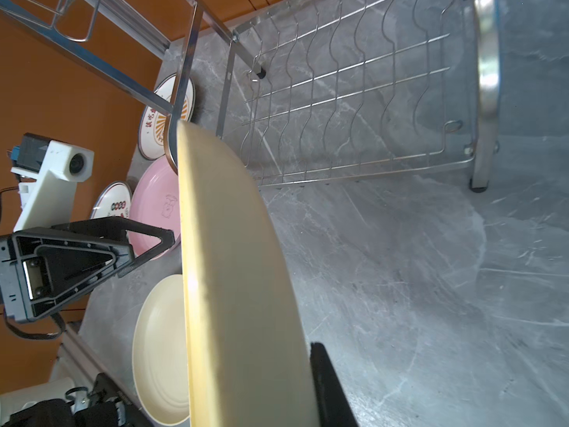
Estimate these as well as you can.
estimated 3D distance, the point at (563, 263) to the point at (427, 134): 16.5 cm
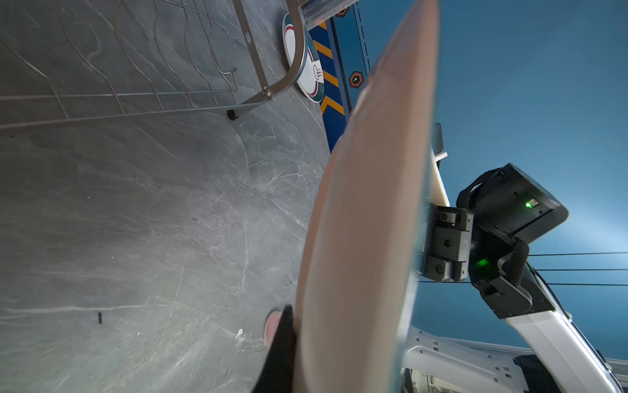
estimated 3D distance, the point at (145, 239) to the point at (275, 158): 25.5 cm
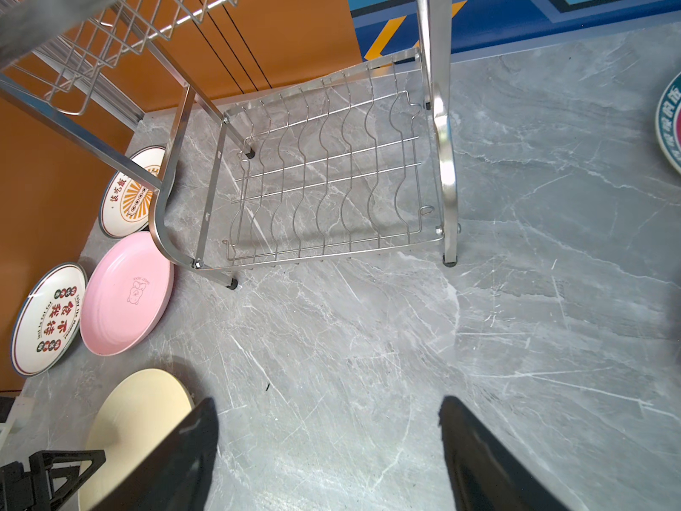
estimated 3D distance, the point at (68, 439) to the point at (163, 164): 44.7 cm
